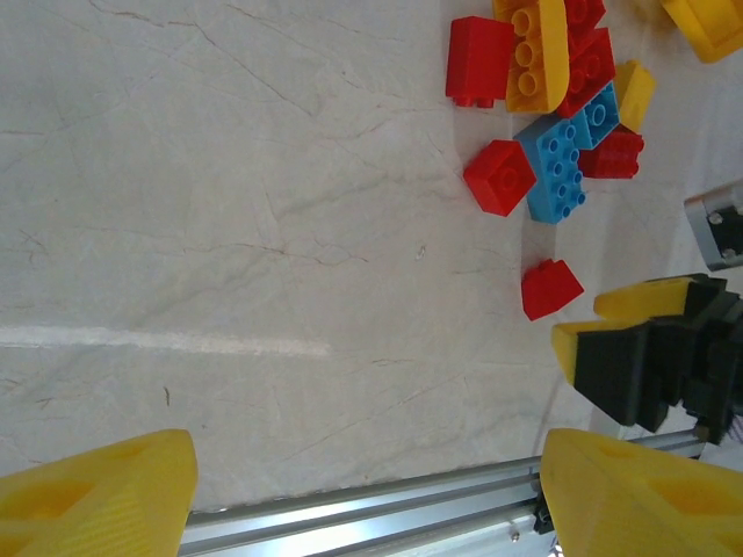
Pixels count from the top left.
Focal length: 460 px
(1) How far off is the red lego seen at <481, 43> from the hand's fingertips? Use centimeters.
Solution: 22.1 centimeters
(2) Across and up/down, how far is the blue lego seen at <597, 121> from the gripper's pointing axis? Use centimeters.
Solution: right: 15.2 centimeters, up: 3.6 centimeters
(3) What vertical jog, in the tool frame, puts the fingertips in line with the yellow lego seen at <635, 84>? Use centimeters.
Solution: up: 5.7 centimeters
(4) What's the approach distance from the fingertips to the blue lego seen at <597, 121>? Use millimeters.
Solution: 244 millimeters
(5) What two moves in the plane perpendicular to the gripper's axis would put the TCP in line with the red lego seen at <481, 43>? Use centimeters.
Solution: right: 6.0 centimeters, up: 8.0 centimeters
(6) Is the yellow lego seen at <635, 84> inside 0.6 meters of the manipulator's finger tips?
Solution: yes
